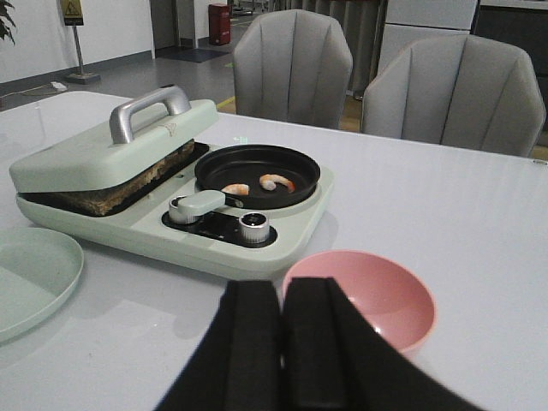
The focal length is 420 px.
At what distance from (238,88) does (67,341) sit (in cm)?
148.4

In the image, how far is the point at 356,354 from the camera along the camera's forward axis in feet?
0.252

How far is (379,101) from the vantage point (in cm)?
125.6

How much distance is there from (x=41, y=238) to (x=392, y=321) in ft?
1.321

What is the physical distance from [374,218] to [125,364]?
14.86 inches

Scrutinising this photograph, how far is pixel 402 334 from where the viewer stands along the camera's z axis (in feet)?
1.224

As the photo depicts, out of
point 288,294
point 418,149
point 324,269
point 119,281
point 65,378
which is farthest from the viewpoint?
point 418,149

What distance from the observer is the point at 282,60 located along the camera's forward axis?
1.790 metres

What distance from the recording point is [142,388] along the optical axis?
34.8 centimetres

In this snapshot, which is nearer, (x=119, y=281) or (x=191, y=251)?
(x=191, y=251)

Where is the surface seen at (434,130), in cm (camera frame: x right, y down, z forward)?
(49.7, -19.8, 129.4)

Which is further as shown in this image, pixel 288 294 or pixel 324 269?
pixel 324 269

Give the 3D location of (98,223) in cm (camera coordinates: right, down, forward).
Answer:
(-18.9, 3.1, 46.3)

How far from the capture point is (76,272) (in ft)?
1.474

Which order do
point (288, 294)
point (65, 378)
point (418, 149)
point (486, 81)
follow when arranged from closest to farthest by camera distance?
point (288, 294), point (65, 378), point (418, 149), point (486, 81)

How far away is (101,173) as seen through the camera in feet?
1.430

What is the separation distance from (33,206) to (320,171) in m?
0.362

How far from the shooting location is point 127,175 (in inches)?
17.65

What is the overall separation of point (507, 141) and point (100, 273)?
1.089m

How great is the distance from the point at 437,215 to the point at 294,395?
594 millimetres

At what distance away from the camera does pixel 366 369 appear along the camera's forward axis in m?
0.073

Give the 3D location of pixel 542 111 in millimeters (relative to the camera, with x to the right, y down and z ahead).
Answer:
(686, -212, 1076)

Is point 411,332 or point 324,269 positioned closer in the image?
point 411,332
